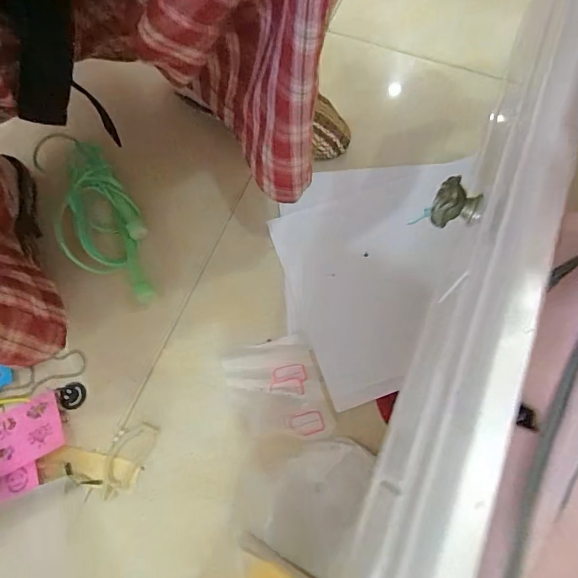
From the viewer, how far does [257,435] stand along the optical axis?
0.42 m

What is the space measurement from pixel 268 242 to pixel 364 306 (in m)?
0.13

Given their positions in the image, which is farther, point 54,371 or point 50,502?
point 54,371

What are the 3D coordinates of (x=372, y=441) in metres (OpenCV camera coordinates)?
(0.078, 0.144, 0.405)

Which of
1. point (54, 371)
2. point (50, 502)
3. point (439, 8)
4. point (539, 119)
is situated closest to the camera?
point (539, 119)

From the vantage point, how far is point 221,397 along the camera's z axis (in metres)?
0.43

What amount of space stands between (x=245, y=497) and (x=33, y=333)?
234mm

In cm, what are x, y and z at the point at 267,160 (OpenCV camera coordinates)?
(-1.7, -10.4, 34.9)

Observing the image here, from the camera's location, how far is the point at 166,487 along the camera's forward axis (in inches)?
16.09

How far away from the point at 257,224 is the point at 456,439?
14.69 inches

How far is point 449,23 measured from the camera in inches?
22.20

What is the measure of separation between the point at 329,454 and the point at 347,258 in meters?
0.21

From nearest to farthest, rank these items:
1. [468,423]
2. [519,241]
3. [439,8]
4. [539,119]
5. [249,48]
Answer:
[468,423]
[519,241]
[539,119]
[249,48]
[439,8]

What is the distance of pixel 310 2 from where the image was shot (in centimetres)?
22.5

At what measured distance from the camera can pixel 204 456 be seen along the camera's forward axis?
0.42 meters

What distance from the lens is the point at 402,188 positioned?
501 mm

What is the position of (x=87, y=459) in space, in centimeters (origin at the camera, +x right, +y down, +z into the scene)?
(-19.6, 16.6, 41.7)

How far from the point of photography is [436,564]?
0.460ft

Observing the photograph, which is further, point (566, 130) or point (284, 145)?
point (284, 145)

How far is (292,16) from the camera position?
243mm

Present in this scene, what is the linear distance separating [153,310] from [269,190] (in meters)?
0.19

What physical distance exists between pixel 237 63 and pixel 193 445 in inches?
14.09

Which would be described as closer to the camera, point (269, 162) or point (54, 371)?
point (269, 162)
